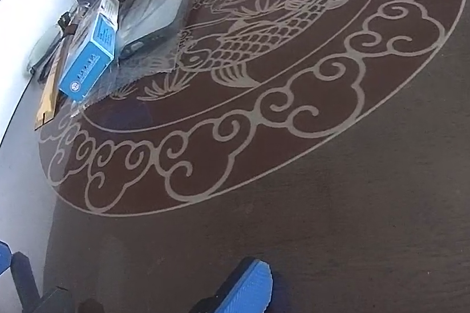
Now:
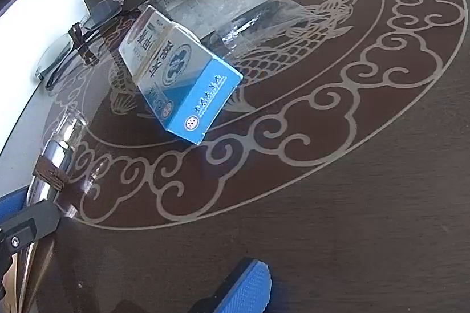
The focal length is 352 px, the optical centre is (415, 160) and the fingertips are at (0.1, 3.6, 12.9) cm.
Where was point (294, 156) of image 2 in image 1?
[303, 128]
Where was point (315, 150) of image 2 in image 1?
[325, 121]
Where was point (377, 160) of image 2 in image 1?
[387, 128]
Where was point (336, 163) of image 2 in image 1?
[346, 132]
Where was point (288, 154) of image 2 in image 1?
[297, 126]
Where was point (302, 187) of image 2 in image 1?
[313, 158]
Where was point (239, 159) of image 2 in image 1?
[247, 135]
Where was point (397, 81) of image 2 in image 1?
[401, 50]
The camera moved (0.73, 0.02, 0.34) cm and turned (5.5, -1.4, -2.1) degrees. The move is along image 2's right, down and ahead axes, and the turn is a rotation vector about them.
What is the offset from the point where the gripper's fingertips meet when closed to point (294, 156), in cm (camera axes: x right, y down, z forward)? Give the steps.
Same point in image 1: (303, 128)
Lens distortion: small
Without the rotation = (303, 128) rotated by (-5.5, 1.4, 2.1) degrees = (314, 158)
Disparity in x = 314 - 294 = 20 px
Pixels from centre = 314 - 415 = -101 px
Depth = (focal length * move right - pixels from centre * move ahead) / disparity = (352 * 0.73 - (-101) * 0.34) / 20 = (256.96 - (-34.34)) / 20 = 291.3 / 20 = 14.6 cm
Right of the camera ~ -5.2 cm
Down from the camera ~ -0.2 cm
Offset = (right, down, depth) - fingertips = (-5.2, -0.2, 14.6) - (0.1, 3.6, 12.9) = (-5.3, -3.8, 1.7) cm
Is that point where the fingertips would close? no
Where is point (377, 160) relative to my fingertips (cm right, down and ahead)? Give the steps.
Same point in image 1: (387, 128)
Lens distortion: small
Without the rotation = (387, 128) rotated by (-5.5, 1.4, 2.1) degrees = (396, 161)
Disparity in x = 396 - 377 = 19 px
Pixels from centre = 396 - 415 = -19 px
Depth = (focal length * move right - pixels from centre * move ahead) / disparity = (352 * 0.73 - (-19) * 0.34) / 19 = (256.96 - (-6.46)) / 19 = 263.42 / 19 = 13.9 cm
Right of the camera = (x - centre x) * depth / focal length = (377 - 415) * 13.9 / 352 = -1.5 cm
Down from the camera = (y - centre y) * depth / focal length = (160 - 160) * 13.9 / 352 = 0.0 cm
Offset = (right, down, depth) - fingertips = (-1.5, 0.0, 13.9) - (0.1, 3.6, 12.9) = (-1.6, -3.6, 1.0) cm
Is that point where the fingertips would close? no
